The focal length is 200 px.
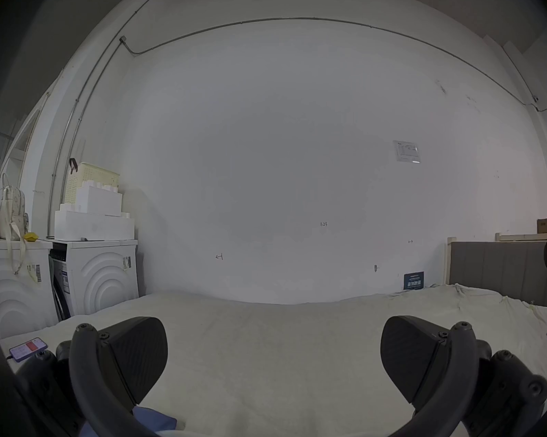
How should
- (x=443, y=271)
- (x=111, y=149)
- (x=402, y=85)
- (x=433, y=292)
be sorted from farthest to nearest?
(x=111, y=149) → (x=402, y=85) → (x=443, y=271) → (x=433, y=292)

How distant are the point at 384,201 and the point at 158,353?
132.4cm

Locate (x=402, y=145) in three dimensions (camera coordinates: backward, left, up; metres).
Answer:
(-1.150, -0.934, 0.537)

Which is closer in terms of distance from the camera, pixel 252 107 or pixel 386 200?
pixel 386 200

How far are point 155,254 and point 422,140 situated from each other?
7.147ft

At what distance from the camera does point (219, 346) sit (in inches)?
21.65

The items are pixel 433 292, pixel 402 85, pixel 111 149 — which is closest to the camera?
pixel 433 292

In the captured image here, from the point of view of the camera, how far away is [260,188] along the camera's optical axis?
1197 millimetres

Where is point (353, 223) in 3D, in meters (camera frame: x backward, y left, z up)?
(-1.133, -0.494, -0.029)

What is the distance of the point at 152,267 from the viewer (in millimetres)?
1215

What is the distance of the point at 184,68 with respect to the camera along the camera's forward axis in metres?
1.373

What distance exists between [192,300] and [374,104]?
1.844 metres

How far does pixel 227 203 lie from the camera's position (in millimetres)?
1206

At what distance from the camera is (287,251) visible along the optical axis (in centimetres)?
114.7

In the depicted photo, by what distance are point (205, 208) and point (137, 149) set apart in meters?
0.888

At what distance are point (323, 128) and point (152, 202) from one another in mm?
1323

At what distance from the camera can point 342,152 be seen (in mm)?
1178

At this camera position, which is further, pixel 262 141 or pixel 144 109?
pixel 144 109

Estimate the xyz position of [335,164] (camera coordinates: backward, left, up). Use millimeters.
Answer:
(-1173, -398, 344)

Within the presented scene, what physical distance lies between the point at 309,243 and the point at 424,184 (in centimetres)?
95.2

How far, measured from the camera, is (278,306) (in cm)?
100.0

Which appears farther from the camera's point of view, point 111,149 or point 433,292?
point 111,149

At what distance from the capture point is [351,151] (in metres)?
1.174
